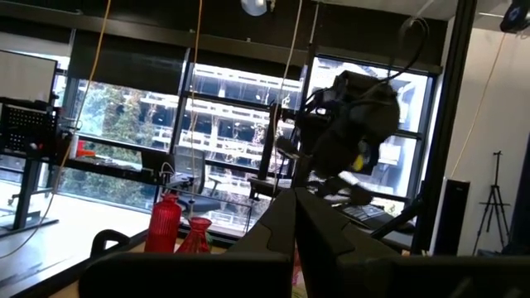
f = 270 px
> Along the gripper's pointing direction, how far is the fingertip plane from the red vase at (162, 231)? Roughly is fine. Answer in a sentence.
The red vase at (162, 231) is 26 cm ahead.
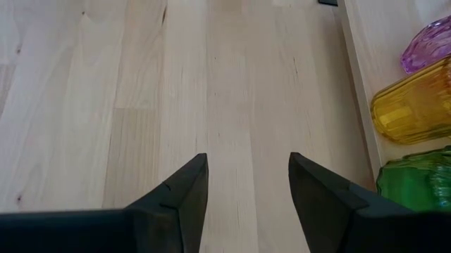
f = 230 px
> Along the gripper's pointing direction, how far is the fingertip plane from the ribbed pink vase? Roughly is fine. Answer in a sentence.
The ribbed pink vase is 15 cm ahead.
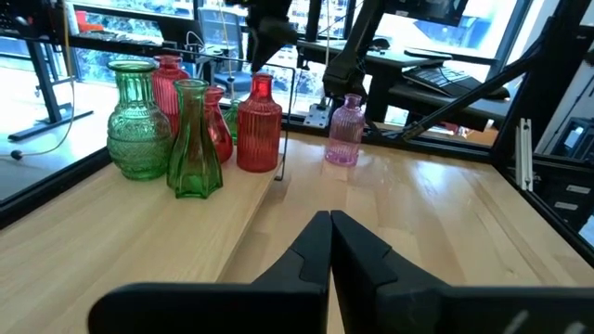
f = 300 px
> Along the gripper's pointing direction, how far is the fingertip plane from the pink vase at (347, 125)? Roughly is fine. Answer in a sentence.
The pink vase at (347, 125) is 44 cm ahead.
